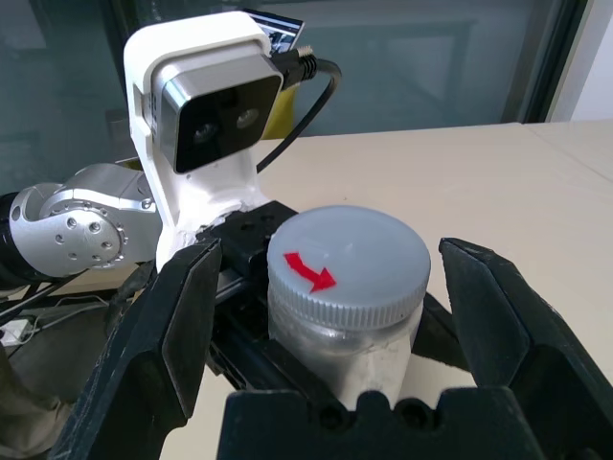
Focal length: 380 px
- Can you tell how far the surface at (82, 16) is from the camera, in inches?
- 41.0 in
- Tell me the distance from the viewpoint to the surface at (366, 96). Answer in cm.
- 126.7 cm
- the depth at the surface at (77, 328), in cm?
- 131.7 cm
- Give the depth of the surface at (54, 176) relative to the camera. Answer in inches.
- 50.6 in
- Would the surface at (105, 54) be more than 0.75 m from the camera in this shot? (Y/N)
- Y
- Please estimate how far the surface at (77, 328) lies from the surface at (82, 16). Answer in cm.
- 99.9 cm
